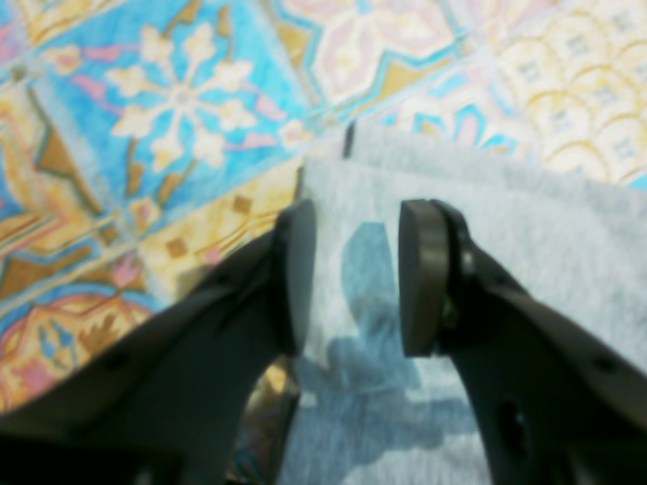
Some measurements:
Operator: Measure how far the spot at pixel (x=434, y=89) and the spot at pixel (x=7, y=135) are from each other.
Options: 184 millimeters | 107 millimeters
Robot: 184 millimeters
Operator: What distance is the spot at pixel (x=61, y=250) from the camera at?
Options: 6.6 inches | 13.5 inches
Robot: 6.6 inches
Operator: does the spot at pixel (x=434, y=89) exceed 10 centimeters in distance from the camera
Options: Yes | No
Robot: Yes
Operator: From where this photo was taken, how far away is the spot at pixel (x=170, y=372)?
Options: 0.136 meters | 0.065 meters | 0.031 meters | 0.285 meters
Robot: 0.065 meters
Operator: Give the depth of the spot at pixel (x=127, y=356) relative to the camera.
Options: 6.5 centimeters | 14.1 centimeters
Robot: 6.5 centimeters
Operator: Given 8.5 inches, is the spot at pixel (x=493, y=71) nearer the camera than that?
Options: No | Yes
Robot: Yes
